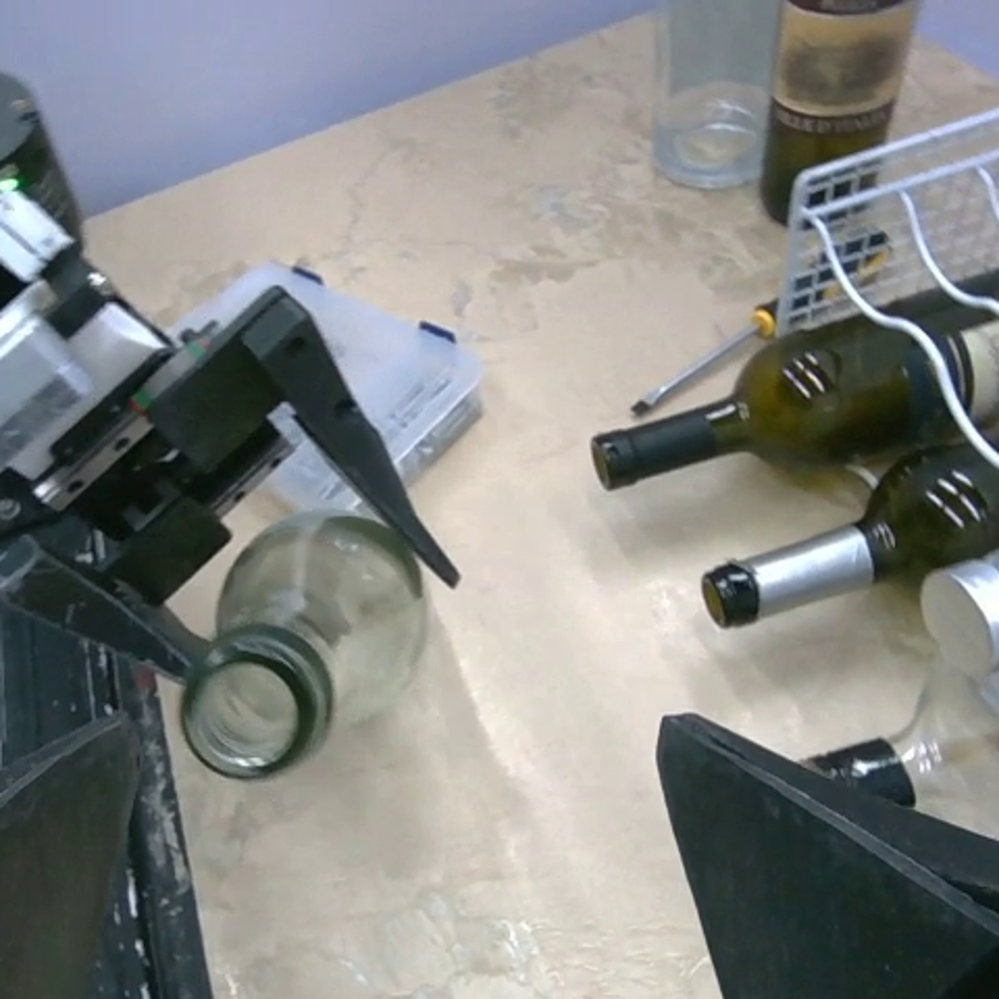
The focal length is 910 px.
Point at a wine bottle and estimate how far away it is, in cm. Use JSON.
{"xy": [852, 105], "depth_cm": 53.2}
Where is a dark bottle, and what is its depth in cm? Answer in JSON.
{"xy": [950, 510], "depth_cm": 38.9}
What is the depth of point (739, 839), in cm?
11.0
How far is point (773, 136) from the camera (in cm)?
58.0
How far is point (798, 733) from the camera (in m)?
0.41
